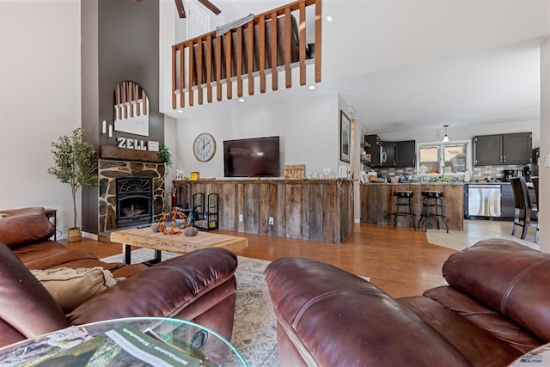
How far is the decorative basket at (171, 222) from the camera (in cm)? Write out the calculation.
Opposite edges: (157, 222), (188, 222)
Physical size ≈ 32.7 cm
Size in the image = 188 − 157 = 31 px
Focal length ≈ 250 px
Distance = focal length × physical size / size in the image = 250 × 32.7 / 31 = 263.7 cm
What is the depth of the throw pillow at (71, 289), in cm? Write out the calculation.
Opposite edges: (38, 280), (124, 278)
Physical size ≈ 32.9 cm
Size in the image = √((124 − 38)² + (280 − 278)²) = 86 px
Distance = focal length × physical size / size in the image = 250 × 32.9 / 86 = 95.6 cm
